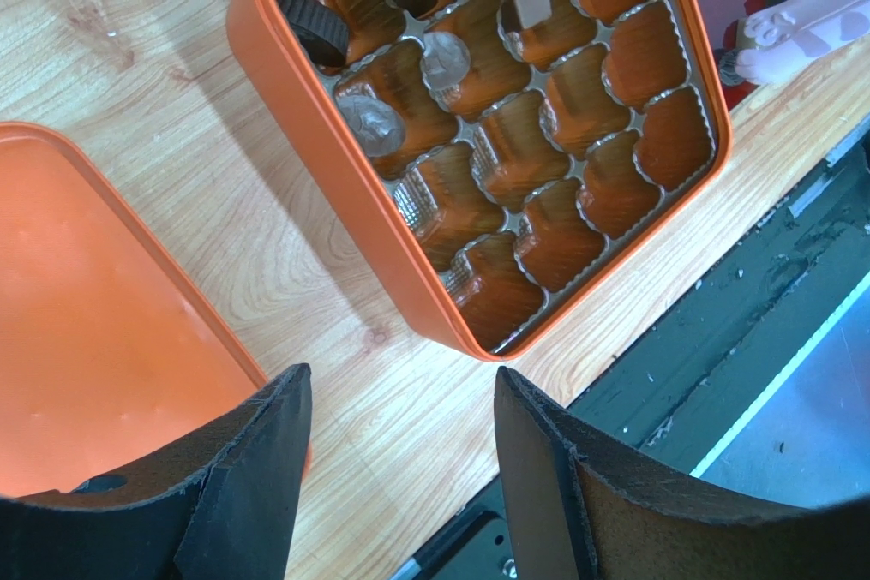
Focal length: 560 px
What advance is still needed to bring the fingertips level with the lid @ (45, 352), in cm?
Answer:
4.2 cm
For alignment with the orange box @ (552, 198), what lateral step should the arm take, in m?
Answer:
right by 0.070 m
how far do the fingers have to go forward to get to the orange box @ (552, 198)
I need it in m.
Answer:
0.134 m
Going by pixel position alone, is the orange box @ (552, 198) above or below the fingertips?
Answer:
above
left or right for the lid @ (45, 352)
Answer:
left
